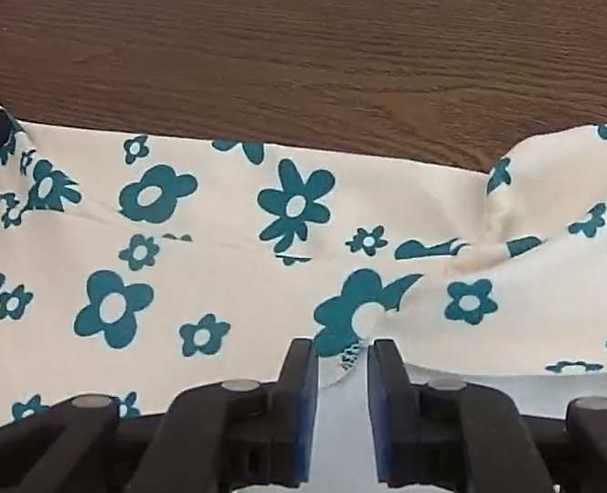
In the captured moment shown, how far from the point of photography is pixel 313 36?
292 mm

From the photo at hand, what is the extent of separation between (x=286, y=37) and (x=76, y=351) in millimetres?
173

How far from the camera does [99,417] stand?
8.5cm

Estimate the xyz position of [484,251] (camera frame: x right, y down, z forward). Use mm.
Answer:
(50, 2, 186)

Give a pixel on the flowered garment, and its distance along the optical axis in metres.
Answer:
[179, 275], 0.213 metres

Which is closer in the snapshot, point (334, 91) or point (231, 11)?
point (334, 91)

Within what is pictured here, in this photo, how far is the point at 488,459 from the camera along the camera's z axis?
7.5cm

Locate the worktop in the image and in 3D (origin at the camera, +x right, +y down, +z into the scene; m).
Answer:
(389, 10), at (0.039, -0.107, 0.295)

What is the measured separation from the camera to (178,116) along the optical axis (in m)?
0.275

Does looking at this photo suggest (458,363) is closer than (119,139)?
Yes

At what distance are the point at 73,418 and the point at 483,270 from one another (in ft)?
0.366

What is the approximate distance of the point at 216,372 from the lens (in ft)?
0.578

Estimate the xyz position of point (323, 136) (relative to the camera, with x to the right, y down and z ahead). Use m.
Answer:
(0.007, -0.041, 0.251)

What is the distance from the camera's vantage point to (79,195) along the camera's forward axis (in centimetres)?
23.9

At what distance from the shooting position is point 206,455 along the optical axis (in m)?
0.077

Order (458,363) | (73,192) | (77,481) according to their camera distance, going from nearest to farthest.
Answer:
(77,481) → (458,363) → (73,192)

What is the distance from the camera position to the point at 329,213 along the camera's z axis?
0.216 m

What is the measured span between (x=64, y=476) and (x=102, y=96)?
0.253 meters

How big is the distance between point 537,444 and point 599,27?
237 mm
